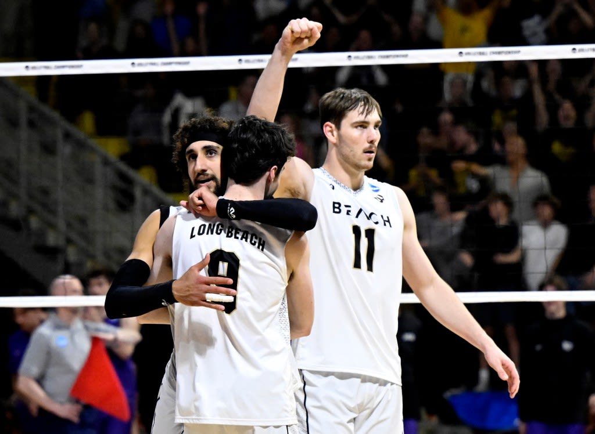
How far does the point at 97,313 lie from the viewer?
46.8 ft

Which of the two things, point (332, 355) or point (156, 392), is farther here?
point (156, 392)

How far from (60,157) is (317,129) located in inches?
117

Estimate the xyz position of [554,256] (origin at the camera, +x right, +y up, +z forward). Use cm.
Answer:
(238, -37, 1574)

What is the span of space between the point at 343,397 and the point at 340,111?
5.48ft

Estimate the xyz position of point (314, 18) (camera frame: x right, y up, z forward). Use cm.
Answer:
(19, 230, 1970)

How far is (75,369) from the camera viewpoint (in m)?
13.9

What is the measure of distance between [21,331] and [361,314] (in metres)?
7.06

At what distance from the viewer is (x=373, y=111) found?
29.5 ft

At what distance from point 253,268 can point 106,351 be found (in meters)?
7.84

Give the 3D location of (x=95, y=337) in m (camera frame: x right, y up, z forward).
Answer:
(-1.67, -1.00, 14.03)

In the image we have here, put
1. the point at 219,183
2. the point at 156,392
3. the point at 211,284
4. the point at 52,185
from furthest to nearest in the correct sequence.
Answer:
the point at 52,185 > the point at 156,392 > the point at 219,183 > the point at 211,284

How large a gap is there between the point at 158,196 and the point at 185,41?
11.1 ft

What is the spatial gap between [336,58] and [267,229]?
4.94 meters

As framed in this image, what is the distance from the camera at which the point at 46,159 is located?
1921cm

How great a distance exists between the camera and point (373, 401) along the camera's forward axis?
8.31 m

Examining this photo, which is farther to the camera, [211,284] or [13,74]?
[13,74]

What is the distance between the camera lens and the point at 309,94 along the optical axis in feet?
57.0

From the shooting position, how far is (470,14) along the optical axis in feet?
64.2

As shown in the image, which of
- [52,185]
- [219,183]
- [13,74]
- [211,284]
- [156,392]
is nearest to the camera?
[211,284]

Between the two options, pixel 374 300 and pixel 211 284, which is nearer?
pixel 211 284

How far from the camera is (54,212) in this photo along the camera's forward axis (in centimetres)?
1852

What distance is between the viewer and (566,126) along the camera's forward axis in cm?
1585
